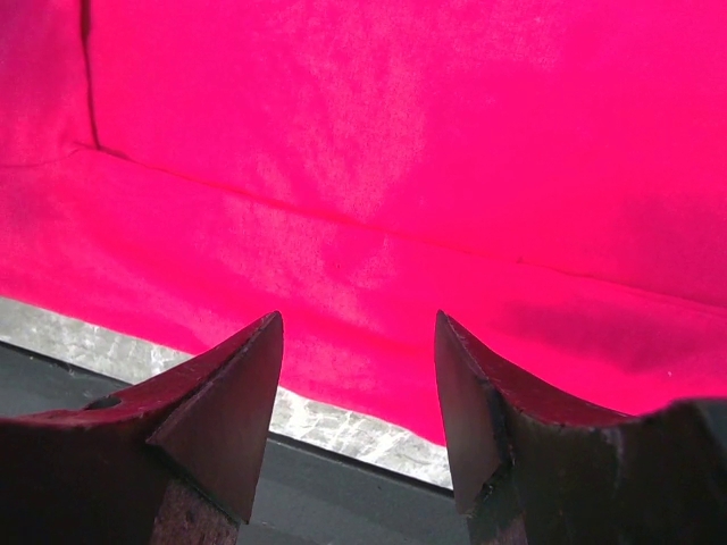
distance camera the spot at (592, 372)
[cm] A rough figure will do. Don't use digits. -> Twenty centimetres
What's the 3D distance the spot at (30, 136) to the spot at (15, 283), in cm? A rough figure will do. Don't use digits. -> Nine centimetres
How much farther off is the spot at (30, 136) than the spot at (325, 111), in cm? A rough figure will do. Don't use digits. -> Four centimetres
